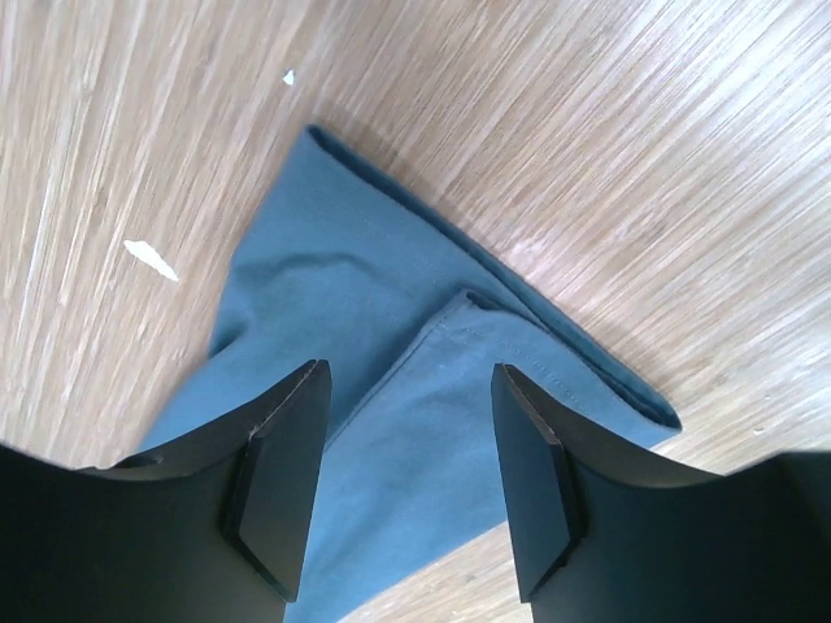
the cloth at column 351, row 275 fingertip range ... 3.4 in.
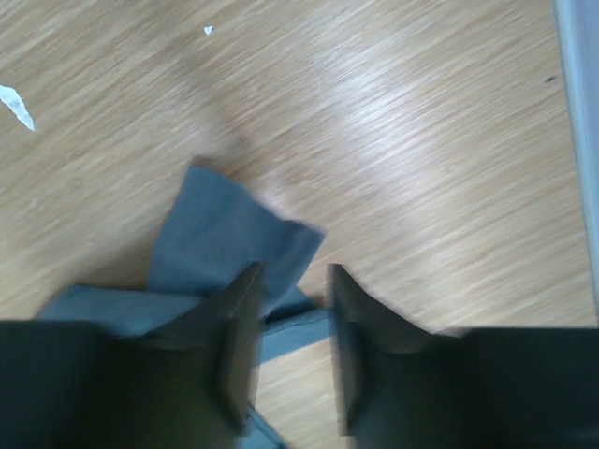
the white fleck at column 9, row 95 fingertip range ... 7.5 in.
